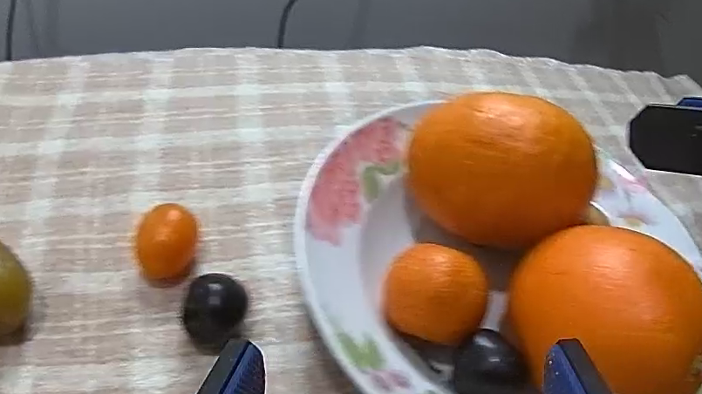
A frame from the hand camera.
Horizontally in the image, the small mandarin is, relative to the checked cloth at (67, 119), to the right.
In this picture, the checked cloth at (67, 119) is positioned, with respect to the flowered white plate at (342, 241), to the left.
The horizontal direction the dark plum must move in the image to reach the checked cloth at (67, 119) is left.
